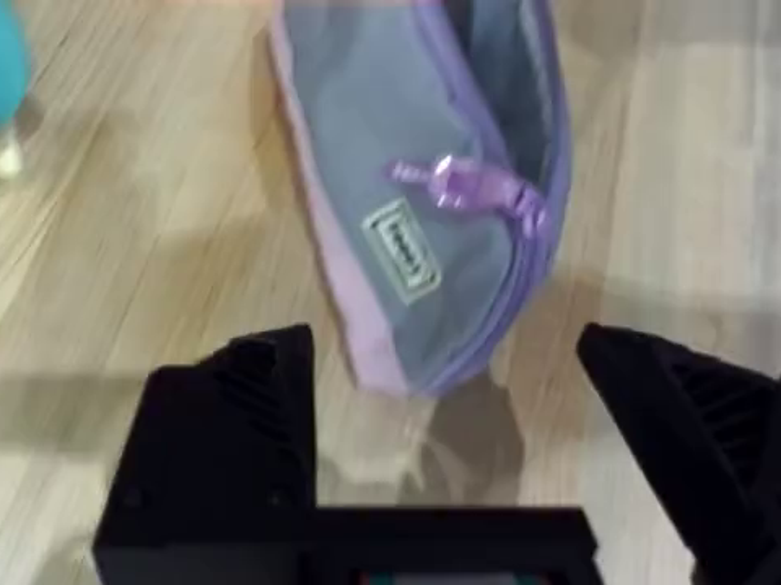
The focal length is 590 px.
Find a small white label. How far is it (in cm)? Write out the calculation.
Pixel: (399, 242)
Edges: (381, 208), (425, 295)
Size in pixels = √((425 - 381)² + (295 - 208)²) = 97 px
Physical size ≈ 4.1 cm
Depth = focal length × physical size / size in pixels = 590 × 4.1 / 97 = 24.9 cm
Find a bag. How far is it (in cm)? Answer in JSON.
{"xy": [420, 80], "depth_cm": 22.3}
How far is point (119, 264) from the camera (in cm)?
26.7
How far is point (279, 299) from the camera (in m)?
0.28
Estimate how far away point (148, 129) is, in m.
0.29
